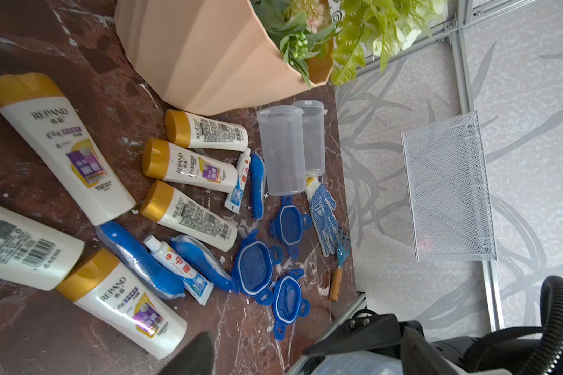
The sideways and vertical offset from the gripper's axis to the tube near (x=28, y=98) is 21.4 cm to the left and 7.8 cm up.
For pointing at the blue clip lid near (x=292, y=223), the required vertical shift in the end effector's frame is down.
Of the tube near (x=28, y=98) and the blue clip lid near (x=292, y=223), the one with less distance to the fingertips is the tube.
